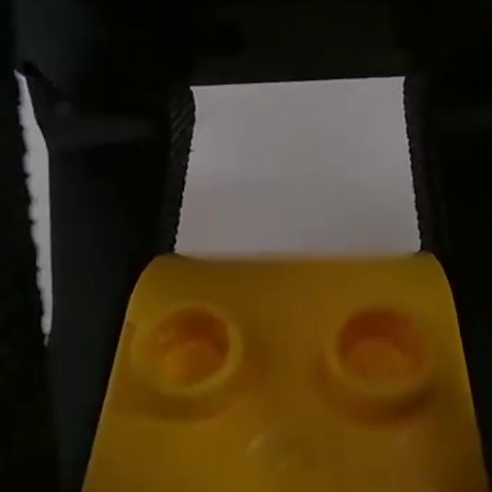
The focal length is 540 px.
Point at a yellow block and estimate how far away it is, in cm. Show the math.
Location: (287, 448)
Endpoints: (99, 429), (476, 429)
Span in pixels = 476 - 99 = 377 px
Actual span ≈ 3.5 cm
Distance = focal length · actual span / span in pixels = 540 · 3.5 / 377 = 5.0 cm
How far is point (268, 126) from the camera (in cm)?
17.5
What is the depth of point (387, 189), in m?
0.156
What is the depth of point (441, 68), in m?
0.078
